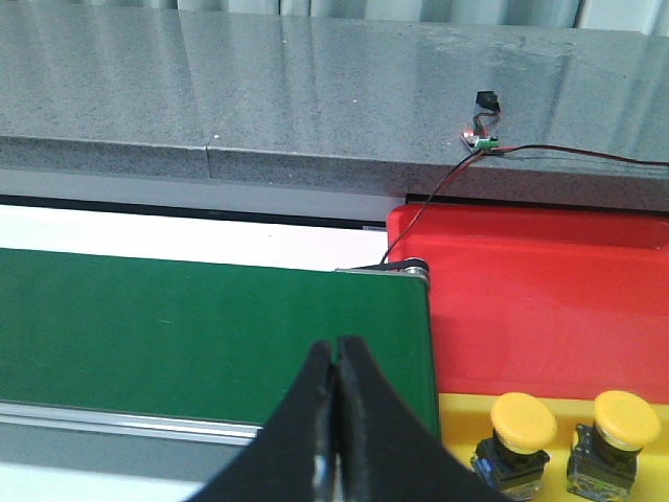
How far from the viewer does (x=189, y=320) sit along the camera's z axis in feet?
1.248

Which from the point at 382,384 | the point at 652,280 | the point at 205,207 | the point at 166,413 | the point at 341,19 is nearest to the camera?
the point at 382,384

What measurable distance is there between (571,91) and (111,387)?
2.247 feet

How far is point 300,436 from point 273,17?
42.08 inches

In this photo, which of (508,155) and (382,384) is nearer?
(382,384)

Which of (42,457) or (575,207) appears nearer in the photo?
(42,457)

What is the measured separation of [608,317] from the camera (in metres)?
0.490

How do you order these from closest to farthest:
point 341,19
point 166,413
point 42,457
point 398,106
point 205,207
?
point 166,413 → point 42,457 → point 205,207 → point 398,106 → point 341,19

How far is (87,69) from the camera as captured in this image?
741 millimetres

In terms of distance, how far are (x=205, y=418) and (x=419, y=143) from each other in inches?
14.91

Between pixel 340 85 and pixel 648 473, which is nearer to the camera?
pixel 648 473

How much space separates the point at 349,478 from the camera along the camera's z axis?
8.3 centimetres

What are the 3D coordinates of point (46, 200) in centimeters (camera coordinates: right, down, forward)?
(-34.6, -4.7, 63.1)

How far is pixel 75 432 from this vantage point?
13.11 inches

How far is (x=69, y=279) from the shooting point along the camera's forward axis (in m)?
0.416

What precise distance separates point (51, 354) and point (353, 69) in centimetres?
58.7

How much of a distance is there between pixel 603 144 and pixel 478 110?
149mm

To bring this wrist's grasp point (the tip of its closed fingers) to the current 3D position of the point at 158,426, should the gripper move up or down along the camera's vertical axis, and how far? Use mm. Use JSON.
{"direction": "down", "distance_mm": 83}

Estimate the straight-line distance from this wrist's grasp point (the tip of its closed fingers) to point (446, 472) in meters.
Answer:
0.052

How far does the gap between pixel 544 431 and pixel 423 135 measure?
1.213 feet

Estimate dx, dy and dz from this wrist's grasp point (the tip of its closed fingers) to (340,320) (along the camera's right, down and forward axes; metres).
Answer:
(0.004, 0.029, 0.267)

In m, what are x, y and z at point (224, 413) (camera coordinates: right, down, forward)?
(-0.066, 0.108, 0.319)

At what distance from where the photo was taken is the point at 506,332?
18.57 inches

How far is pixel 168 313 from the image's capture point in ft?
1.269

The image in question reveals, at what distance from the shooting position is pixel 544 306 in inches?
19.69

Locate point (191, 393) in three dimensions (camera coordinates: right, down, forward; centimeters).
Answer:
(-8.9, 9.9, 33.0)

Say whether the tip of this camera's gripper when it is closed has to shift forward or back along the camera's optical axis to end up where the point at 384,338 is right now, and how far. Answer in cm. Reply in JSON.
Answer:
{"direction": "forward", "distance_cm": 25.3}
